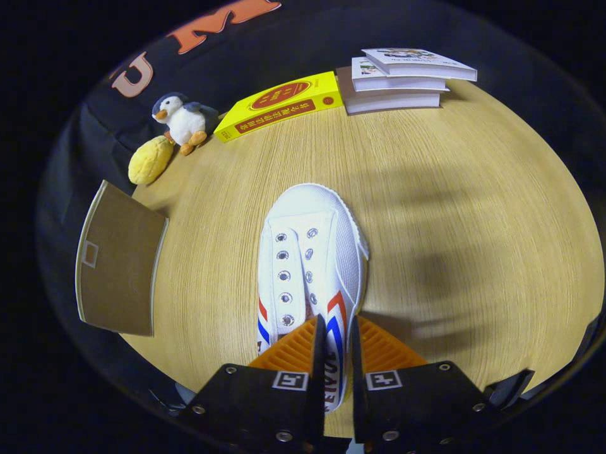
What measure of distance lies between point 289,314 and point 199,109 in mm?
559

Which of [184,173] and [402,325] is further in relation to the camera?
[184,173]

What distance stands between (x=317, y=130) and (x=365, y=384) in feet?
1.124

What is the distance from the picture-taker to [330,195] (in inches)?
6.76

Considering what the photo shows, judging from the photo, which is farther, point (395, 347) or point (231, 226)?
point (231, 226)

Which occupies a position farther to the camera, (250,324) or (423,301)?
(250,324)

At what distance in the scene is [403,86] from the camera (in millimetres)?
224

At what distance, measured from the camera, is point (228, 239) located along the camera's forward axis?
24.8 cm

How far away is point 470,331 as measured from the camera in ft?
0.337

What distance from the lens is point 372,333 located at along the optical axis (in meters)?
0.105

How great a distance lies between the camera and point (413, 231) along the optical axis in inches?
6.40

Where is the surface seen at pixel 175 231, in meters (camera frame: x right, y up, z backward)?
(-0.230, -0.007, -0.323)

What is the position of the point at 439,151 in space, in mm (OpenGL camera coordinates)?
(154, 105, -189)

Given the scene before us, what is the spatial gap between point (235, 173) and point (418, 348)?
1.152 feet

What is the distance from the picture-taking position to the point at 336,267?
13.5 centimetres

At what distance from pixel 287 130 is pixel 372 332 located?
35.4cm

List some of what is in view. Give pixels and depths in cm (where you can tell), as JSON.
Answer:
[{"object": "white canvas shoe", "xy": [310, 265], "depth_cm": 14.7}, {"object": "wooden table", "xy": [463, 207], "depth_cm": 15.1}, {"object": "yellow book", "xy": [279, 105], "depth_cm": 32.2}, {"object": "yellow plush toy", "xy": [151, 161]}, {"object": "plush penguin", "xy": [185, 120], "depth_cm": 39.6}]

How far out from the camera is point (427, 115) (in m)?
0.227
